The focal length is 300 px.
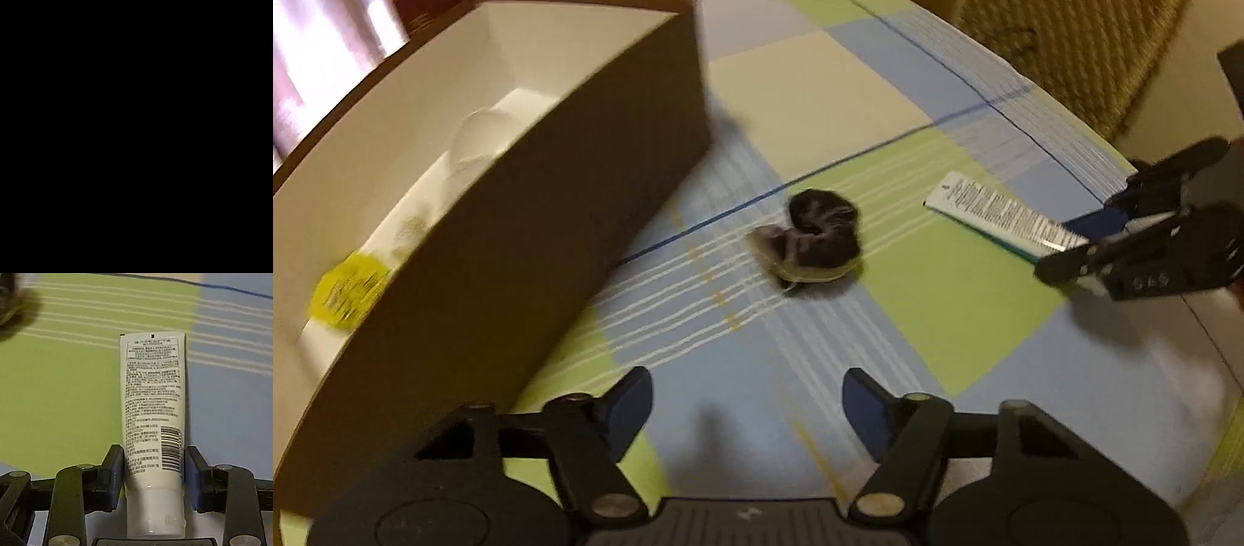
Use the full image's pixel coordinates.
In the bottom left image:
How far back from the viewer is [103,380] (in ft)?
0.680

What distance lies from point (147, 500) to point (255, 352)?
0.439 ft

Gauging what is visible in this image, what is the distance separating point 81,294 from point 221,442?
0.537 ft

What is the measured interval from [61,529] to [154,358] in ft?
0.453

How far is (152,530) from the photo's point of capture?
128 millimetres

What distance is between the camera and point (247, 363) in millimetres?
203

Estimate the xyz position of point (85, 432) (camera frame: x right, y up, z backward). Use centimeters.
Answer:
(-3.2, -1.4, -19.3)

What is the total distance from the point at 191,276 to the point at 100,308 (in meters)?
0.081

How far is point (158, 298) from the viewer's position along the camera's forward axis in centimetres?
23.4

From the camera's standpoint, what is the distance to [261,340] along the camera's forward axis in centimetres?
21.0

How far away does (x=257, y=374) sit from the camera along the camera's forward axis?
19.9 centimetres

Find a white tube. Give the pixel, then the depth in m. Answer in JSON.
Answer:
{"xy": [153, 408], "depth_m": 0.160}

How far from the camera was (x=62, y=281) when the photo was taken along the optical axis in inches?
9.97

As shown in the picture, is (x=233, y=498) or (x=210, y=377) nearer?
(x=233, y=498)

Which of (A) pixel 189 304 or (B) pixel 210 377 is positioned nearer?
(B) pixel 210 377

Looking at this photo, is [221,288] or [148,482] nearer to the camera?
[148,482]

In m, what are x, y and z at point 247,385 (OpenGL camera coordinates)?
(0.073, 0.015, -0.197)

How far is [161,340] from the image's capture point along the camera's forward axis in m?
0.201
